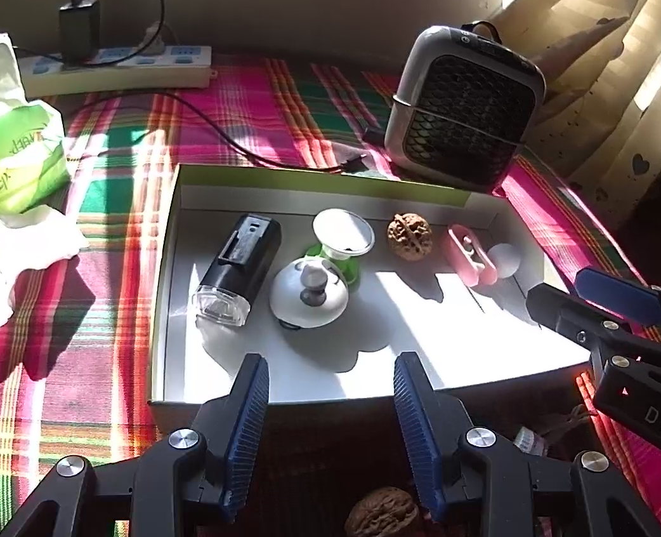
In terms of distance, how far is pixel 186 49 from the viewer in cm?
37.1

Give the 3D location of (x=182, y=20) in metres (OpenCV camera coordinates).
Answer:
(-0.207, -0.345, 0.438)

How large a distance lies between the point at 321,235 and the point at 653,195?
3.186 feet

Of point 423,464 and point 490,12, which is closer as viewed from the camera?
point 423,464

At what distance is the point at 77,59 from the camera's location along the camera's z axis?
0.306m

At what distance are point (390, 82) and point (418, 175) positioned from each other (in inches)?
10.12

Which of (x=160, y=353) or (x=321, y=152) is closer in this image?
(x=160, y=353)

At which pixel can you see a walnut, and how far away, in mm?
(410, 237), 236 mm

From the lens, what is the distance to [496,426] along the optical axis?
0.187 m

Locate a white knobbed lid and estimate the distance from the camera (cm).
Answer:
[309,292], 19.0 cm

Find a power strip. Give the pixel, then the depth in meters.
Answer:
(121, 70), 0.315 meters

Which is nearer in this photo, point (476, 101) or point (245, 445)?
point (245, 445)

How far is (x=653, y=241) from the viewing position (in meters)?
0.744

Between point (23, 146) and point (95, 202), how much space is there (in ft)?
0.219

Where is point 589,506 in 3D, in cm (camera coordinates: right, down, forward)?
(4.9, 4.5, 5.2)

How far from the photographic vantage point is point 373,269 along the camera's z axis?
0.239 m

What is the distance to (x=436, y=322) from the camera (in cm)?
22.4

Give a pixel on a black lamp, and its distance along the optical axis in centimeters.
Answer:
(238,270), 18.6 centimeters

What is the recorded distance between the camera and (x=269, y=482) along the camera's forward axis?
0.145m

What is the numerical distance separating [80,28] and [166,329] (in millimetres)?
343

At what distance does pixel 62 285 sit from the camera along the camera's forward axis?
178 mm

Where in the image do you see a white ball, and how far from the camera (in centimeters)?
(505, 259), 25.2 centimeters
